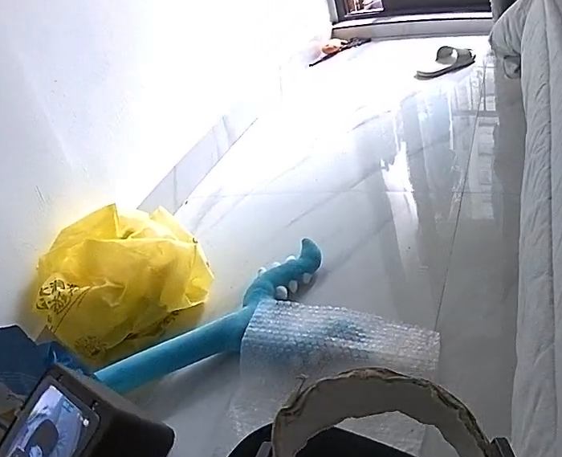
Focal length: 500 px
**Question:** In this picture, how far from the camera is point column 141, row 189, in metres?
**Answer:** 1.146 m

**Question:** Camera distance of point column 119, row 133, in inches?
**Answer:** 42.3 in

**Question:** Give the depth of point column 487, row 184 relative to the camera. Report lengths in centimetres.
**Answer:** 96.2 cm

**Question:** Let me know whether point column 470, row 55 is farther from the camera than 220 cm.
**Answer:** no

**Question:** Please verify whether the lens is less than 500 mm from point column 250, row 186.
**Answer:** no

